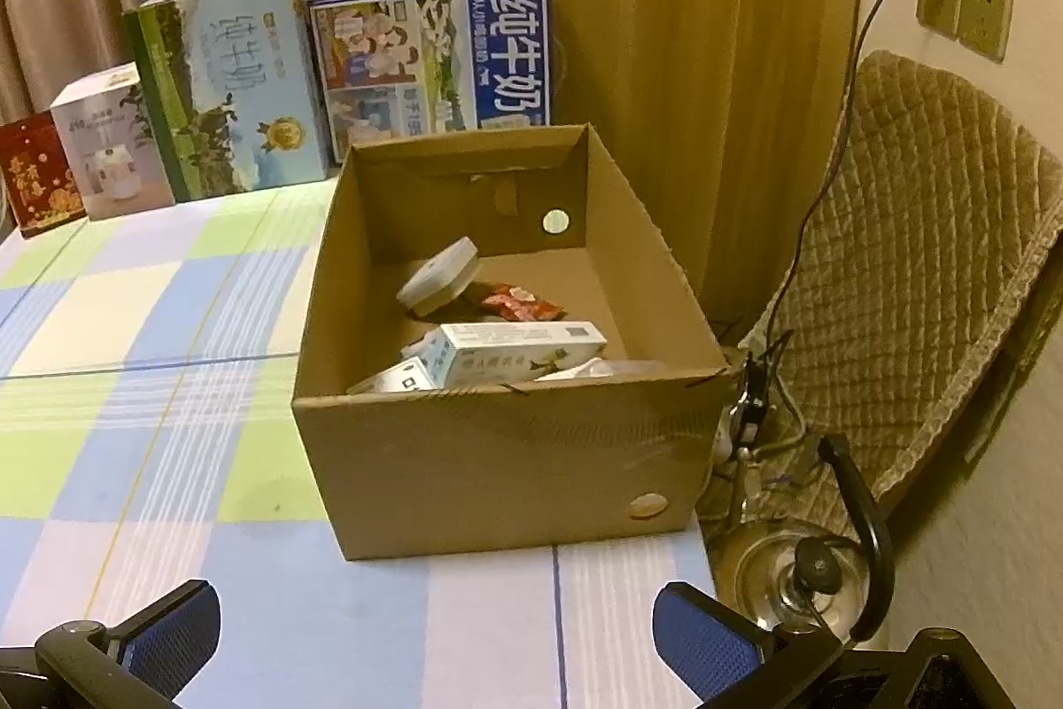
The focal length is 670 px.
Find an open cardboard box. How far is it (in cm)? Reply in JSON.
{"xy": [492, 471], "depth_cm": 33.5}
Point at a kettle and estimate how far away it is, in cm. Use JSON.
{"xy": [803, 569], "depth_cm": 46.2}
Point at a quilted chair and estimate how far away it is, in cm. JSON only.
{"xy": [927, 276], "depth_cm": 58.3}
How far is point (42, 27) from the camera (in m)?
1.274
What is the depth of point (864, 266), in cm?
70.8
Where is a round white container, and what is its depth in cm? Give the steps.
Location: (439, 276)
Edge pixels: (401, 306), (479, 255)
Apparent size = √((479 - 401)² + (306 - 255)²) = 93 px
Physical size ≈ 7.6 cm
Distance = focal length · physical size / apparent size = 670 · 7.6 / 93 = 54.8 cm
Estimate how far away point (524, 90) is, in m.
0.699
